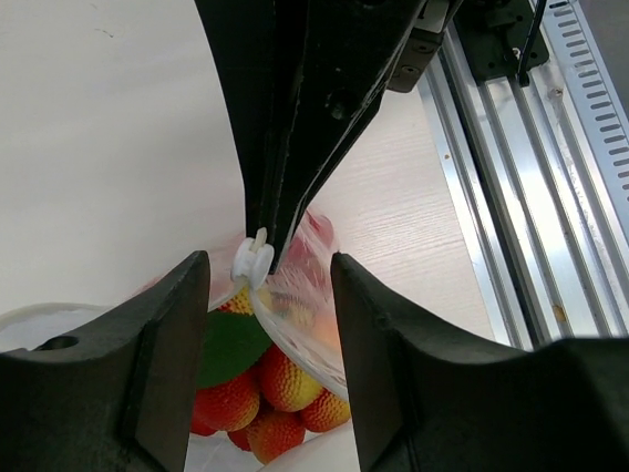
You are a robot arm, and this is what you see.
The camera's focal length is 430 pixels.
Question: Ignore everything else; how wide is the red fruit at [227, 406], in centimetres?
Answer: My estimate is 3.4 centimetres.

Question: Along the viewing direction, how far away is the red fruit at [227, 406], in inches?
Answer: Around 9.0 inches.

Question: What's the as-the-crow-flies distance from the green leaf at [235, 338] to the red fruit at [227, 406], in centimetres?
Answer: I get 4.2 centimetres.

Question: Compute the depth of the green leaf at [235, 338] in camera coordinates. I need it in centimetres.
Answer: About 21.5 centimetres from the camera.

